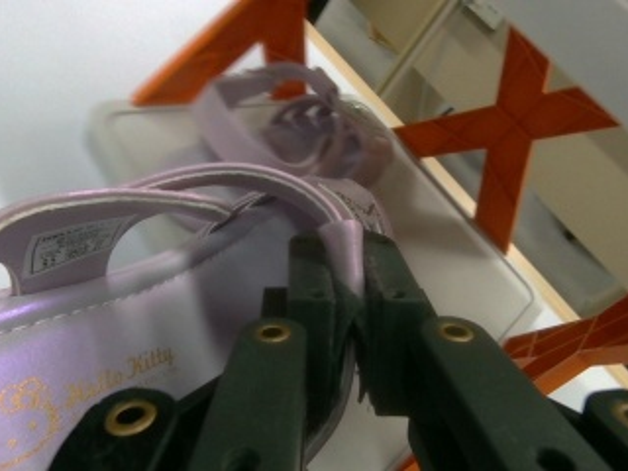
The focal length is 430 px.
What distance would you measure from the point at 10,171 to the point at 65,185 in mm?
23

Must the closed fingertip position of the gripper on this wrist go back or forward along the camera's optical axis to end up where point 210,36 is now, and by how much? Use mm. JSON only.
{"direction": "forward", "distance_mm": 121}

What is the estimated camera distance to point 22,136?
20.2 centimetres

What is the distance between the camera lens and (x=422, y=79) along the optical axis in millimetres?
1718

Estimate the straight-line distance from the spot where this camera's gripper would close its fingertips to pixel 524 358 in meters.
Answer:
0.15

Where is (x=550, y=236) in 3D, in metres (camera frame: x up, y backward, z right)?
(-0.005, -1.981, 1.077)

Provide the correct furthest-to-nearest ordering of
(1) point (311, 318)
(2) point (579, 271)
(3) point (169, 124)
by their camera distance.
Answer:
(2) point (579, 271), (3) point (169, 124), (1) point (311, 318)

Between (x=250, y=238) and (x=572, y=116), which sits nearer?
(x=250, y=238)

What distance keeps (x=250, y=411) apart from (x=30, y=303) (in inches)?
4.00

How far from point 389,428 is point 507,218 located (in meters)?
0.21

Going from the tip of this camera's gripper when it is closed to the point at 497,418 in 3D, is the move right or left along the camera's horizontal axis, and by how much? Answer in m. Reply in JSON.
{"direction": "right", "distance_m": 0.019}

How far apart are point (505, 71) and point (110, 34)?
0.28m

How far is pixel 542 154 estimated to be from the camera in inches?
56.76

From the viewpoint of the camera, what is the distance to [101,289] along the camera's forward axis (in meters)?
0.14

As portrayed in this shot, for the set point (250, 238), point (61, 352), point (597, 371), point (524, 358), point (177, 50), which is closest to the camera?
point (61, 352)

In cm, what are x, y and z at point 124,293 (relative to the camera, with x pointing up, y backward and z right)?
(-2.0, -14.7, -6.7)

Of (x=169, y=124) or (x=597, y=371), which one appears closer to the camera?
(x=169, y=124)

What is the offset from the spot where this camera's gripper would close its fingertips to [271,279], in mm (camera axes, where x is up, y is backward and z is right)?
(-9, -60, -22)

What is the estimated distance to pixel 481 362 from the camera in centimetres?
6.6

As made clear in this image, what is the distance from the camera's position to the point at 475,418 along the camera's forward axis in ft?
0.18

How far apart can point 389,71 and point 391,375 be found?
183.1 cm

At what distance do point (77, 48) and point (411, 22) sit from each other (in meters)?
1.72

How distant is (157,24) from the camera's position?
318 millimetres

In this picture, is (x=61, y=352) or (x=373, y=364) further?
(x=61, y=352)

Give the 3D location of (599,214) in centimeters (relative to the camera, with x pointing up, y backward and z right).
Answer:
(6.7, -141.0, 92.3)

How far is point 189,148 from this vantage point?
0.802 ft

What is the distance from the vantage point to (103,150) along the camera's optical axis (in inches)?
8.34
